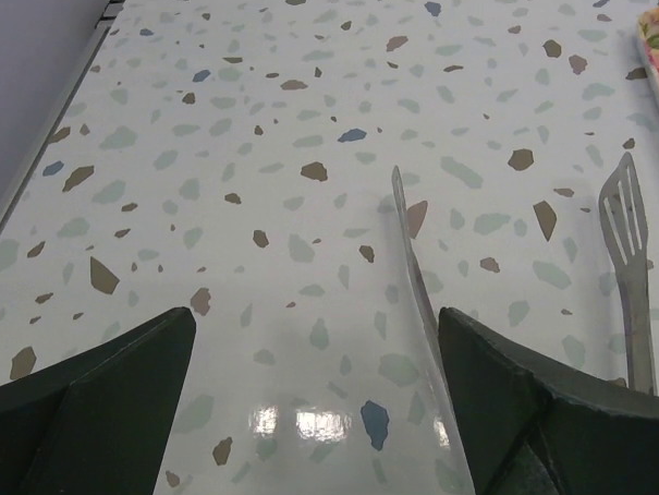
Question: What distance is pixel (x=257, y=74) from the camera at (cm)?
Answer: Approximately 33.7 centimetres.

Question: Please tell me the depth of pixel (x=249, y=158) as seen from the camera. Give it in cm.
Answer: It's roughly 29.2 centimetres from the lens.

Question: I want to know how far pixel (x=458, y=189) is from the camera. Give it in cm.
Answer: Estimated at 25.8 centimetres.

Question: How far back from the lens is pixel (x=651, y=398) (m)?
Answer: Looks like 0.077 metres.

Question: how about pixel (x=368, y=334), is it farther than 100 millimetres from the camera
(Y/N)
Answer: Y

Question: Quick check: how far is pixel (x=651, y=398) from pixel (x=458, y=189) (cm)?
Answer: Best guess: 19.2 centimetres.

